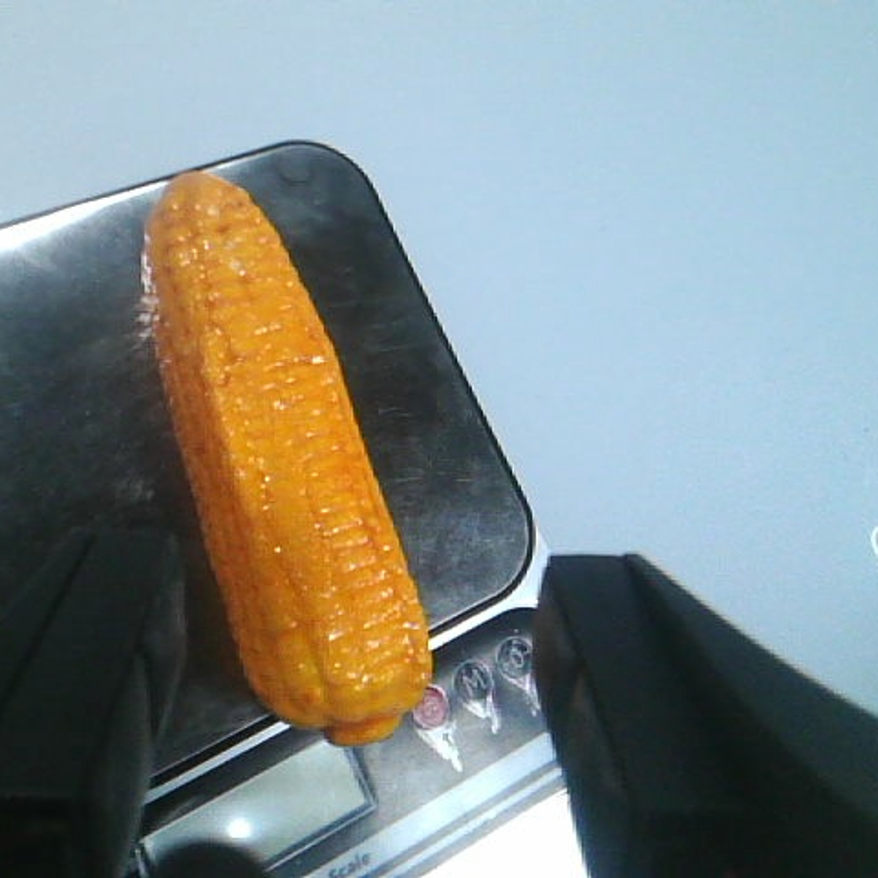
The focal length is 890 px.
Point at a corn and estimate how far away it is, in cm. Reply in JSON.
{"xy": [324, 613], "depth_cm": 18.3}
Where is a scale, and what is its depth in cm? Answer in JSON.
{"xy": [4, 342], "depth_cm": 22.0}
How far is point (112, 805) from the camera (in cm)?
8.2
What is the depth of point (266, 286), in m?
0.201
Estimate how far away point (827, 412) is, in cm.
32.5
